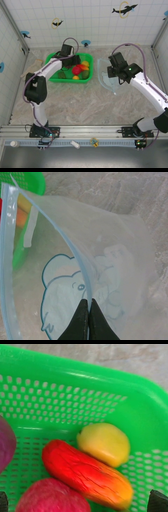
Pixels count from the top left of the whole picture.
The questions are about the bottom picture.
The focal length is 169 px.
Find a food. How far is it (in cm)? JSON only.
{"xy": [87, 473], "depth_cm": 17.8}
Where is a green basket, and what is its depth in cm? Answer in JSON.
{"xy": [67, 385], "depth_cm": 14.7}
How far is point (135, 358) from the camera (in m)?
0.296
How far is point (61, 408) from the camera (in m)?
0.180
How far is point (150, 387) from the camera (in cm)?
16.2
